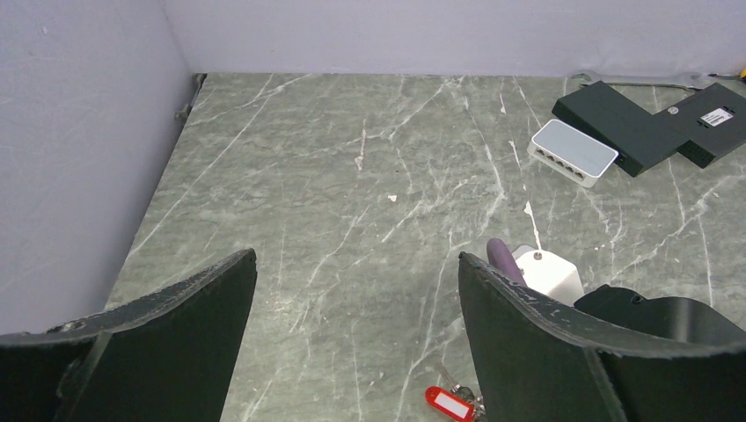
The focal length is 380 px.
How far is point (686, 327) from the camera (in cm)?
15.0
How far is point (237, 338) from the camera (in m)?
0.129
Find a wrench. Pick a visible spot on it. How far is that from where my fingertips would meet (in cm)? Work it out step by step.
Where the fingertips would meet: at (356, 258), depth ~ 14.9 cm
Wrench: at (690, 81), depth ~ 64.2 cm
Forward = object depth - fingertip depth = 64.2 - 14.9 = 49.3 cm
Right of the fingertips ~ 54.9 cm
Down from the fingertips ~ -24.3 cm
Straight-line distance = sqrt(forward**2 + right**2 + down**2) = sqrt(49.3**2 + 54.9**2 + (-24.3)**2) = 77.7 cm
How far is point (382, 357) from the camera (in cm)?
39.0
